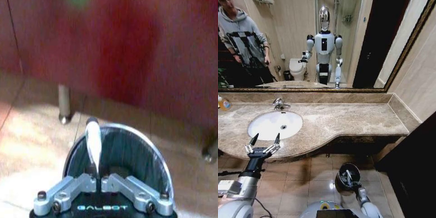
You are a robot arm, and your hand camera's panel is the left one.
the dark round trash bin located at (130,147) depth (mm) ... 479
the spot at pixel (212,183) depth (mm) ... 741
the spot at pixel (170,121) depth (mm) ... 859
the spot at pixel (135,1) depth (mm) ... 414
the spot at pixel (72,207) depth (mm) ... 121
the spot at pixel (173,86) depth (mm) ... 531
